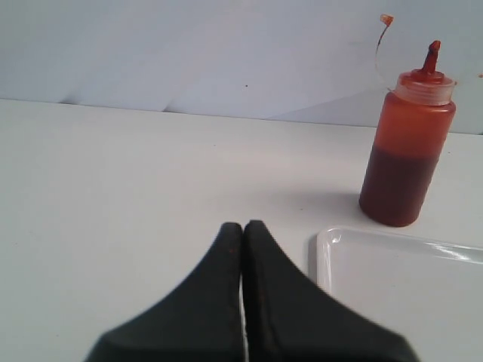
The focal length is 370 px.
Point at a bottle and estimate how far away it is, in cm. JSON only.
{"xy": [405, 148], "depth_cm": 39.3}
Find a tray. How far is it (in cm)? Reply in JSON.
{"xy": [333, 244], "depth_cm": 40.7}
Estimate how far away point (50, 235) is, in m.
0.40
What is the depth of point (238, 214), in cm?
44.8
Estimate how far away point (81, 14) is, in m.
0.61
